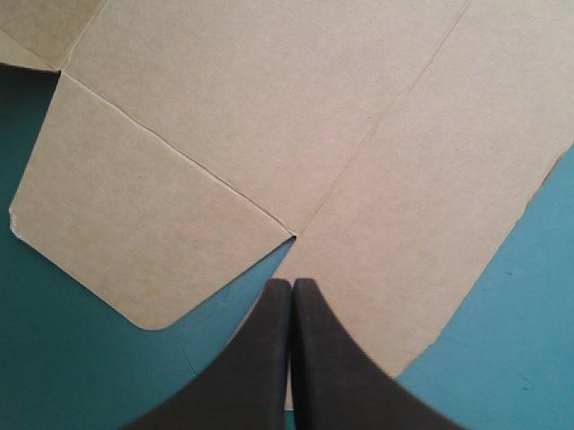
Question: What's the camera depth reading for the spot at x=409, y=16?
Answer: 0.283 m

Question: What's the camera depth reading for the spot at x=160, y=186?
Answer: 0.279 m

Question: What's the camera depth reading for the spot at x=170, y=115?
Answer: 0.283 m

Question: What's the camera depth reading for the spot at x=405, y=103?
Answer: 0.278 m

